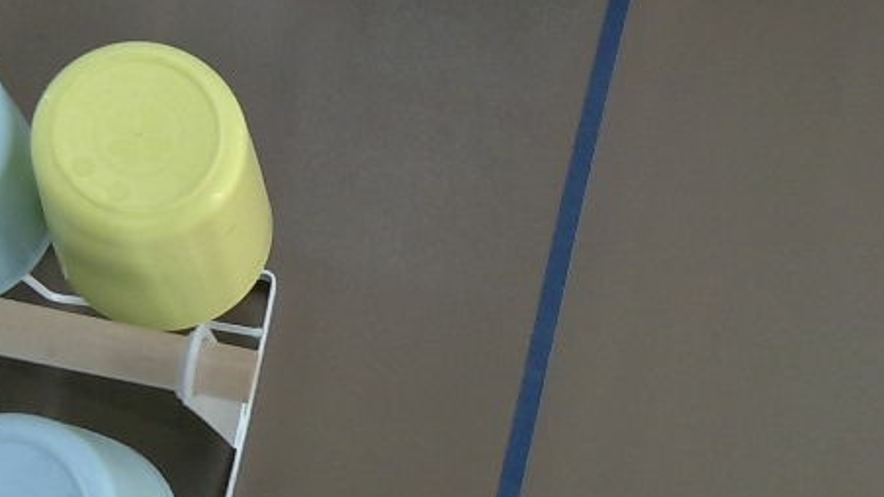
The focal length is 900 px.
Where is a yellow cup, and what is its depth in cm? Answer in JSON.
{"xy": [155, 200], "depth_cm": 23.6}
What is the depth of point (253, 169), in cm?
25.9
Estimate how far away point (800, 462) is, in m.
0.397
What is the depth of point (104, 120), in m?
0.236
